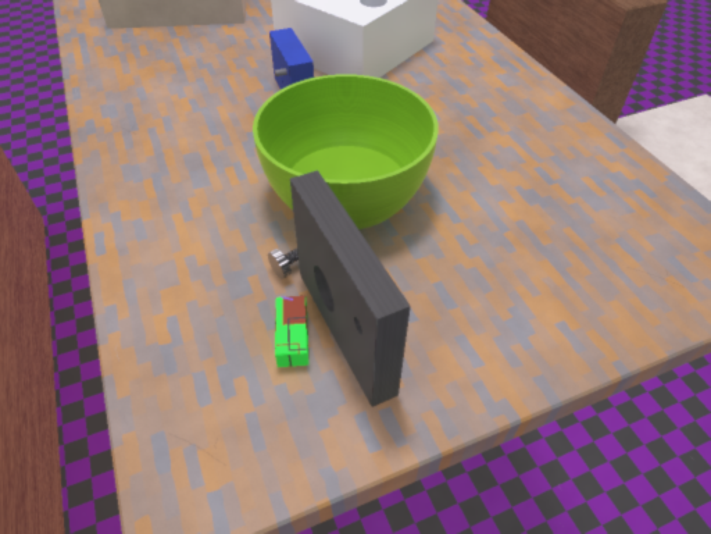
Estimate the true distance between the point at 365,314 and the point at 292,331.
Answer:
0.097 m
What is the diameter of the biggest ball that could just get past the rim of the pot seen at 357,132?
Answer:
0.149 m
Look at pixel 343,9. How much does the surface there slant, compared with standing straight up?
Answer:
89°
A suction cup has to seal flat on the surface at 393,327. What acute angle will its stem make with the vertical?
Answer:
90°
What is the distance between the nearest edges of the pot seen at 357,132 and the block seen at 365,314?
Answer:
0.023 m
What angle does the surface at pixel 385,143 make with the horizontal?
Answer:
62°
